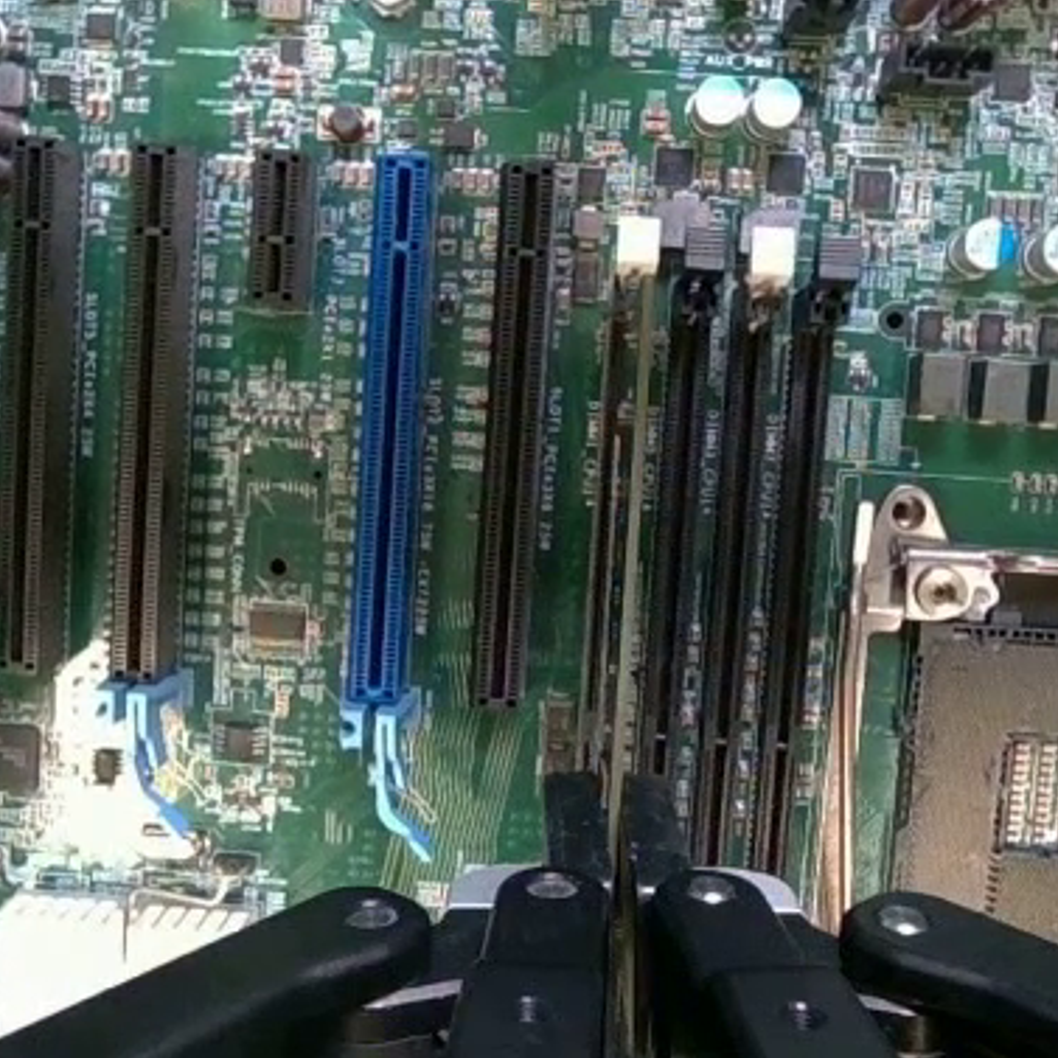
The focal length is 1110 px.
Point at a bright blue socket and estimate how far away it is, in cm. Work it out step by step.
Pixel: (385, 430)
Endpoints: (375, 712), (410, 148)
Span in pixels = √((410 − 375)² + (712 − 148)²) = 565 px
Physical span ≈ 9.1 cm
Distance = focal length × physical span ÷ span in pixels = 1110 × 9.1 ÷ 565 = 17.9 cm
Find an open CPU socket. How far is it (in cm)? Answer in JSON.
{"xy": [1053, 778], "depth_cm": 18.8}
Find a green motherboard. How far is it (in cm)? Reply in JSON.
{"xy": [298, 571], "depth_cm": 19.1}
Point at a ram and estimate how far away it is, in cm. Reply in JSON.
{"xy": [624, 514], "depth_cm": 18.3}
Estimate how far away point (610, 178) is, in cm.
18.5
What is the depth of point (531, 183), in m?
0.18
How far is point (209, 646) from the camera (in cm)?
19.2
